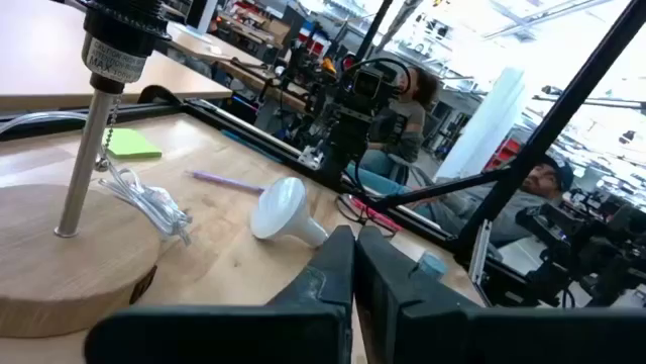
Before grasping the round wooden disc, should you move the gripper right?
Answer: nope
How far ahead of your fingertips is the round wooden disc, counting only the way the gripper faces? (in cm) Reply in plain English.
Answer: Roughly 9.1 cm ahead of the tips.
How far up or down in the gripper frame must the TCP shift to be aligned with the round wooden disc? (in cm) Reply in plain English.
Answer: 8.1 cm down.
